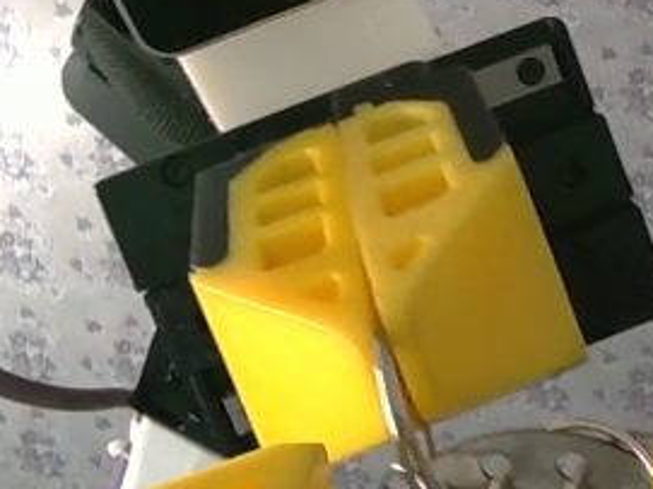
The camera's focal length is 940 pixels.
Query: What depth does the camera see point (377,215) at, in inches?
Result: 5.4 in or so.
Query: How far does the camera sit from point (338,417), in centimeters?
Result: It's roughly 12.7 cm from the lens.
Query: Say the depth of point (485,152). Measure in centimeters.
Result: Approximately 13.9 cm.
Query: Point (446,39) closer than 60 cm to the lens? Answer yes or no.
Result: No.
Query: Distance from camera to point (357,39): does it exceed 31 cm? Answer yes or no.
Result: No.
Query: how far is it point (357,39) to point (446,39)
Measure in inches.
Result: Looks like 22.2 in.
